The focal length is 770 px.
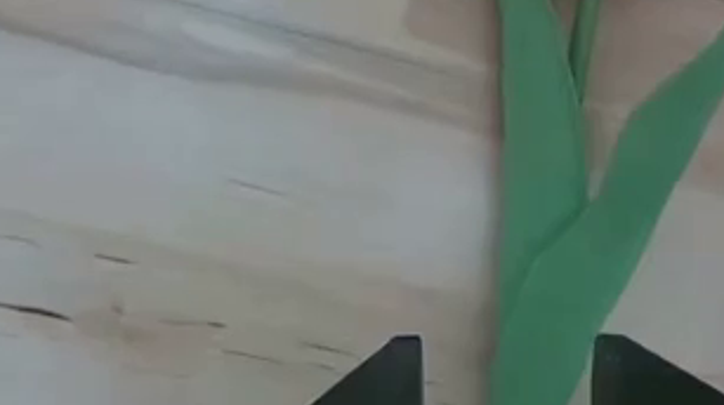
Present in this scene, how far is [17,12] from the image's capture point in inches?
5.27

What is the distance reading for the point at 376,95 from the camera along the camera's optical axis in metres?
0.138

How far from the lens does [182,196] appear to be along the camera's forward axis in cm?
13.6

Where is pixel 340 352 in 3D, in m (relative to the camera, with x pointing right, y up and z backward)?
(-0.003, -0.027, -0.138)

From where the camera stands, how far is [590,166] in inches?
5.45

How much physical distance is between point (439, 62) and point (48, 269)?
7.7 centimetres

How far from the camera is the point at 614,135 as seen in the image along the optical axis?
0.140m

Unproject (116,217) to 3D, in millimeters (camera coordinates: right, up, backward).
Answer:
(-41, -3, -135)

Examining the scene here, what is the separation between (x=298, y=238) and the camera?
138 mm

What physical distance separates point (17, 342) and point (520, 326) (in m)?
0.087

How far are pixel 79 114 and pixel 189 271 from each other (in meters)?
0.032

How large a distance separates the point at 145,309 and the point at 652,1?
0.358 ft

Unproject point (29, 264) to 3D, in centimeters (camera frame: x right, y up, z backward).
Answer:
(-5.6, -1.1, -13.4)

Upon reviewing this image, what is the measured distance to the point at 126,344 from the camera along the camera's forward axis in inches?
5.34

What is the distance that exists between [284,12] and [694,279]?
0.092 meters

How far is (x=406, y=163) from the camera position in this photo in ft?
0.456

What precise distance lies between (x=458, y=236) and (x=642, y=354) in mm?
51

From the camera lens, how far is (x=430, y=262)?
0.457 feet
